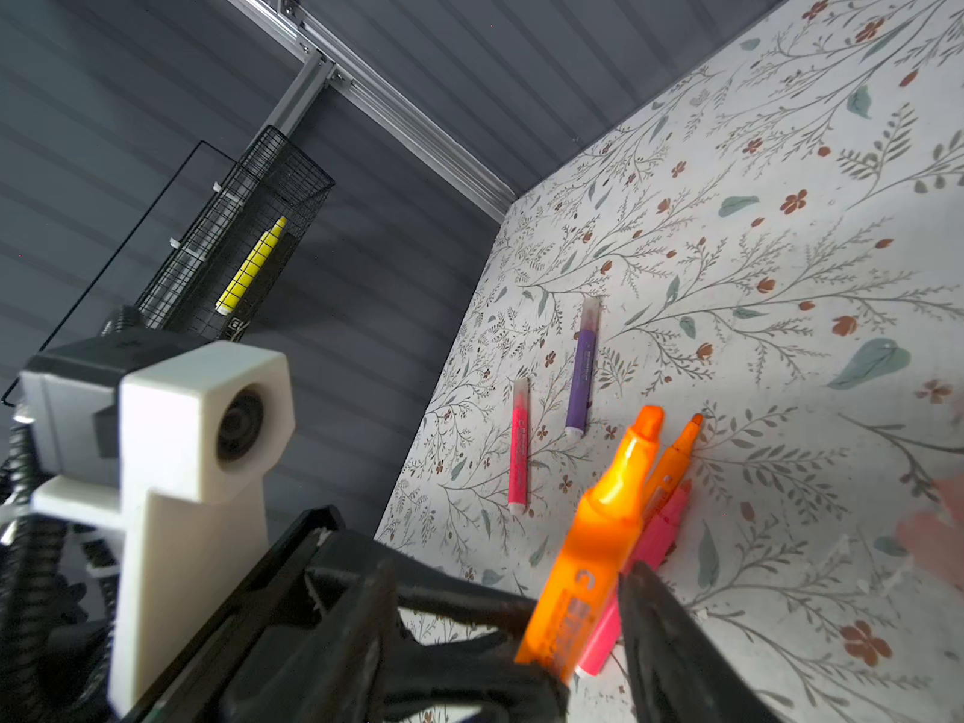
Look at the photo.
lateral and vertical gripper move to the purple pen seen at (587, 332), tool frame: right by 0.067 m, then down by 0.062 m
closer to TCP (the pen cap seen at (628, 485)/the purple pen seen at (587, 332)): the pen cap
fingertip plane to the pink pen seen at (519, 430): 0.258 m
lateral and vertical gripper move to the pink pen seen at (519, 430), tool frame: right by 0.005 m, then down by 0.147 m
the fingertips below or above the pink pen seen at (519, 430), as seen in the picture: below
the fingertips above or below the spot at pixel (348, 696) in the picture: above
